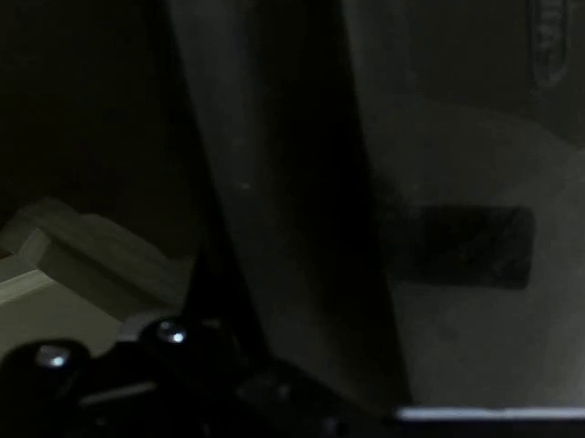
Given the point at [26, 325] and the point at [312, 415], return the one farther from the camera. the point at [26, 325]
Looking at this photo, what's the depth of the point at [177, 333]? approximately 11 cm
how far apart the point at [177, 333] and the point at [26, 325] approximately 45 cm
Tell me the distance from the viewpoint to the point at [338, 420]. approximately 9 cm
